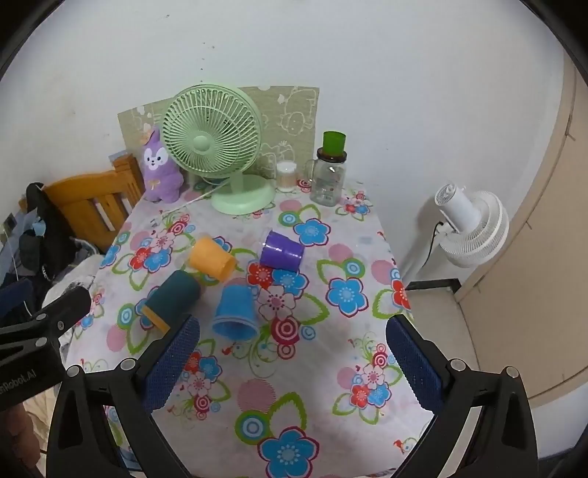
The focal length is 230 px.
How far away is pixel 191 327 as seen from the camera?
102 mm

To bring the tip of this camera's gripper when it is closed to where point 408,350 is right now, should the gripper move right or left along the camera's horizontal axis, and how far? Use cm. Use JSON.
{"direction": "right", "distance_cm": 4.9}

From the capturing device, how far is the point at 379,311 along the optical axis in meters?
0.381

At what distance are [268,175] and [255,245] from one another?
283 mm

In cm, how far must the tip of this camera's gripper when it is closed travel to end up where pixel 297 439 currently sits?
25.5

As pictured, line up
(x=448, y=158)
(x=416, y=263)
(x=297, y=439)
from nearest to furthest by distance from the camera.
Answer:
(x=297, y=439) → (x=448, y=158) → (x=416, y=263)

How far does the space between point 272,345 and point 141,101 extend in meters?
0.705

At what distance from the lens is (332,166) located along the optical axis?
0.490 m

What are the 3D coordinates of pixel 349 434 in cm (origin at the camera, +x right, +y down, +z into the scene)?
(8.3, 26.5, 24.2)

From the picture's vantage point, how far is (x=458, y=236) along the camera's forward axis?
1.952ft

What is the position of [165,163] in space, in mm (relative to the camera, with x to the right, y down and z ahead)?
(-344, -238, 509)

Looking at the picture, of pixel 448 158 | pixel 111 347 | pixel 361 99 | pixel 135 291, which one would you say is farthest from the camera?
pixel 448 158

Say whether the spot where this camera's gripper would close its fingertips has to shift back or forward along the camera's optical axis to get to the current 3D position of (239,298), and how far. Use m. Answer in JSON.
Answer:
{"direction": "forward", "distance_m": 0.204}

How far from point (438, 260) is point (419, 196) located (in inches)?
21.25

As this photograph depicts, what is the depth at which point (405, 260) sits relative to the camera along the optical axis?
38.89 inches

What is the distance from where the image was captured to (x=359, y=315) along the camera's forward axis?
376 mm

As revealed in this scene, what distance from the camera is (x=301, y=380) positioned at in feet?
0.990

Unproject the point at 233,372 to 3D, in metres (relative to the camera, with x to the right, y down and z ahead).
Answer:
(-0.091, 0.187, 0.305)

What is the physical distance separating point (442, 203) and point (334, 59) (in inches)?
20.02

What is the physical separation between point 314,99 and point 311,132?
0.324ft

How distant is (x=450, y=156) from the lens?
58.6 centimetres

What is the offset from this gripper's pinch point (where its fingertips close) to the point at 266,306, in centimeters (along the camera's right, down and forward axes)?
(-4.7, 5.9, 25.7)

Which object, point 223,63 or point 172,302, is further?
point 223,63

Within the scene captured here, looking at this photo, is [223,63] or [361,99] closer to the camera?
[223,63]

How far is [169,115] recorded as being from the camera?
32.3cm

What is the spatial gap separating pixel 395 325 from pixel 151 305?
35.5 centimetres

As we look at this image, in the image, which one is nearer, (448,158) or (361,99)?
(361,99)
